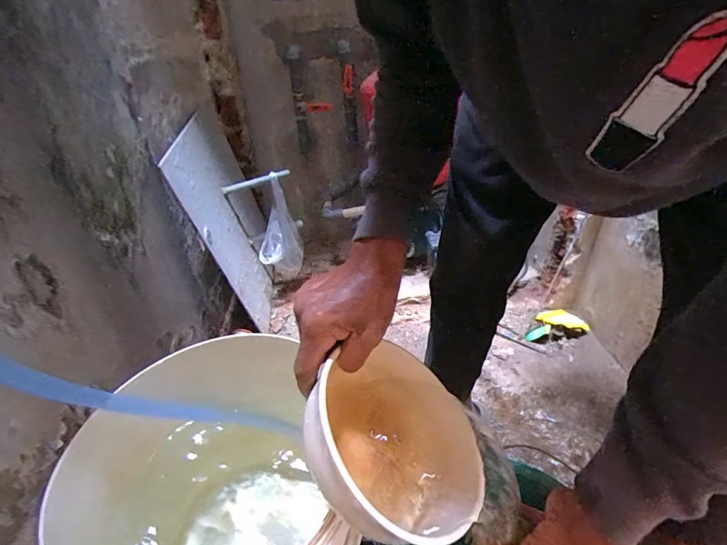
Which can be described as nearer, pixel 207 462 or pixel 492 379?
pixel 207 462

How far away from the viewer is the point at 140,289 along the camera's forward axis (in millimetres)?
702

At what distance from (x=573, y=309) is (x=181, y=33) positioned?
49.27 inches

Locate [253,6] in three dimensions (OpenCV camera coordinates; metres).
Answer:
(-0.315, -0.766, 1.073)

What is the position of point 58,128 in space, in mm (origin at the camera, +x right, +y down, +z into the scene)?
(-365, -173, 447)

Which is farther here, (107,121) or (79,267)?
(107,121)

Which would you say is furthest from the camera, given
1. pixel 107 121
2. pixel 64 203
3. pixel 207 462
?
pixel 107 121

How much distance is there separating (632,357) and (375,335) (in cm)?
82.3

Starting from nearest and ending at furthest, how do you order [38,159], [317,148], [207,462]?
[38,159]
[207,462]
[317,148]

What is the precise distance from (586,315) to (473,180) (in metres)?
0.769

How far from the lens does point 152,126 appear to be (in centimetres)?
76.0

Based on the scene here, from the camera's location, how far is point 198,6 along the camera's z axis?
1.027 m

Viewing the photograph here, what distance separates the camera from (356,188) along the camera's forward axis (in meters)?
1.318

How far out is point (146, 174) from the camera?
0.735 meters

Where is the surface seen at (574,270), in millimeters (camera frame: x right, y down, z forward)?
(569, -4, 1004)

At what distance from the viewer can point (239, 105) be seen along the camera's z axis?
1.219 m

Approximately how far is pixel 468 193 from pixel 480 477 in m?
0.296

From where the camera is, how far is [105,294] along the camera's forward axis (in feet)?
1.915

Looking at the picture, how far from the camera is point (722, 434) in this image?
237 millimetres

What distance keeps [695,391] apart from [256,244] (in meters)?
1.022

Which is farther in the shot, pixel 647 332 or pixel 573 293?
pixel 573 293

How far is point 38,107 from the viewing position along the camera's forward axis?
39.6 cm

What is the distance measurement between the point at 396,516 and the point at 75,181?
0.542 m
